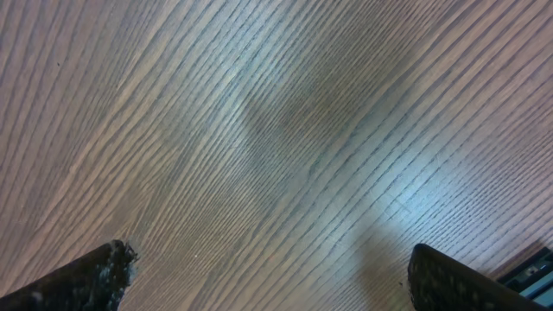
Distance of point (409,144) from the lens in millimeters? 224
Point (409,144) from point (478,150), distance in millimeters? 54
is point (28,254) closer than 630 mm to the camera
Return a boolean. True
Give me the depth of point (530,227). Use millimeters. 236
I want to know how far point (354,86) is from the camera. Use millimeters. 214
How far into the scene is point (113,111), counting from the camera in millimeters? 236
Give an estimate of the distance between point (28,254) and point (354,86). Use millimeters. 364
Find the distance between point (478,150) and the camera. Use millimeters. 221
